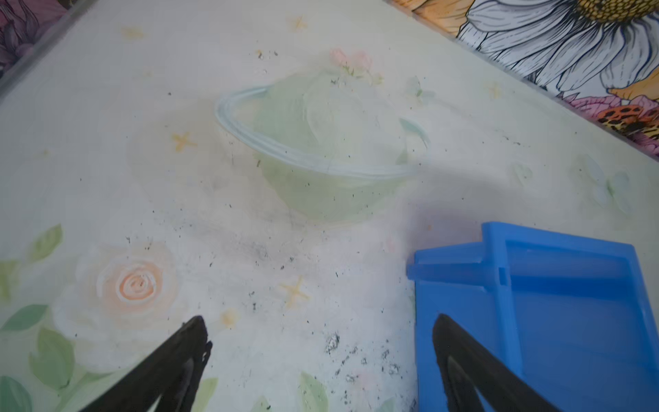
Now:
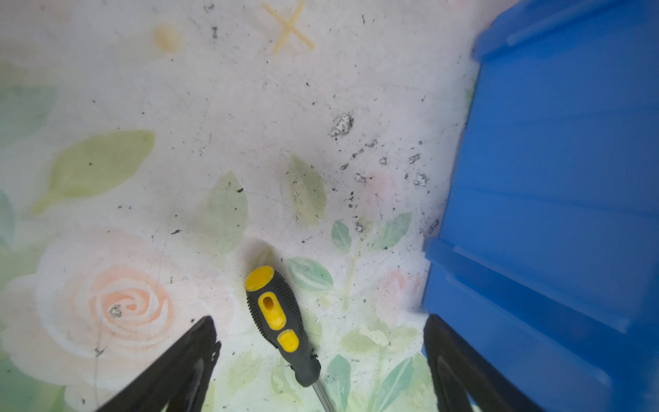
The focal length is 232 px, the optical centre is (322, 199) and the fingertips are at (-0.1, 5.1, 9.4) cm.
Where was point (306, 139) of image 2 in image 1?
[310, 358]
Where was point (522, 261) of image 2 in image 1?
out of view
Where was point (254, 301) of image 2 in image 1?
out of view
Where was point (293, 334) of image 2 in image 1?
out of view
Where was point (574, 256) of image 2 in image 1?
out of view
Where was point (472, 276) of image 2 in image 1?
out of view
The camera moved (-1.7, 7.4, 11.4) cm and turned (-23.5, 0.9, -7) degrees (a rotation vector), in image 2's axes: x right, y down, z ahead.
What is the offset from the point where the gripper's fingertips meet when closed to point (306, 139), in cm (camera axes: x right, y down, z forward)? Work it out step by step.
In image 1: (310, 358)
Lens distortion: small, but non-square pixels can throw off triangulation
Depth by eye: about 14.1 cm
Right of the camera: about -1.0 cm
Down from the camera: about -3.4 cm
From the fingertips = (right, down, depth) - fingertips = (-1.0, -3.4, 14.1) - (-0.1, 5.1, 9.4) = (-0.9, -8.5, 4.7) cm
If I closed now, would that point be between the fingertips? no
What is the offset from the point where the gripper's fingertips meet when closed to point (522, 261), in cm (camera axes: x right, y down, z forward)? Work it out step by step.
In image 1: out of view, so can't triangulate
Depth by eye: about 11.2 cm
Right of the camera: about 9.7 cm
Down from the camera: about 2.8 cm
From the fingertips = (right, down, depth) - fingertips = (9.7, 2.8, 11.2) - (-0.1, 5.1, 9.4) = (9.8, -2.3, 1.8) cm
If I closed now, would that point be between the fingertips? no
